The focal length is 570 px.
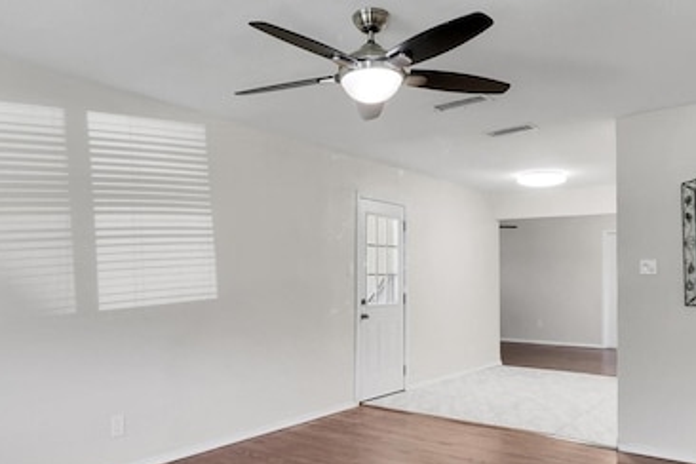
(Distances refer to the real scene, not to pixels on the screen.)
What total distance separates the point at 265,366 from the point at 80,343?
1517mm

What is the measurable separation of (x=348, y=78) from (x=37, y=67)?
6.62 ft

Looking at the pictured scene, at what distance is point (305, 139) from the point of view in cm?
501

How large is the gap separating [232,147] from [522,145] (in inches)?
98.9

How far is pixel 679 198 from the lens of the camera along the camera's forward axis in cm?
390

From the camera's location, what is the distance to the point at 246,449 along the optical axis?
4056mm

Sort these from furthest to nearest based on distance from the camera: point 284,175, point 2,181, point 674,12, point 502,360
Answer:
point 502,360
point 284,175
point 2,181
point 674,12

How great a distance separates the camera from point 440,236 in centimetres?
674

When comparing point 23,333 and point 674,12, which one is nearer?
point 674,12

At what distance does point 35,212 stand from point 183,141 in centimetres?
116

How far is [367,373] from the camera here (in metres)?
5.53

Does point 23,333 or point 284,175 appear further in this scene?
point 284,175

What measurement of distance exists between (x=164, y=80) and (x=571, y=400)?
469 centimetres

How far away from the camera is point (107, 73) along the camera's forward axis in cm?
346

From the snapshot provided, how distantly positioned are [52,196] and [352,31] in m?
1.96

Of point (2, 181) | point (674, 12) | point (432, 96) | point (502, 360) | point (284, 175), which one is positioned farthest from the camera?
point (502, 360)

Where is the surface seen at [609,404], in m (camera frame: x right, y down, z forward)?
(2.55, 1.68, 5.36)

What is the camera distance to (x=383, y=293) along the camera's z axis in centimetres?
583

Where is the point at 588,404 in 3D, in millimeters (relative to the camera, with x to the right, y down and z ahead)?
(2350, 1688, 5383)

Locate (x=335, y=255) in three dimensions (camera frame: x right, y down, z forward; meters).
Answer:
(-0.11, 0.23, 5.25)

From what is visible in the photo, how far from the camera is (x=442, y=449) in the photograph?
13.2 ft

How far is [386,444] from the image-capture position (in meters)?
4.17

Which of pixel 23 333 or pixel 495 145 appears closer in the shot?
pixel 23 333
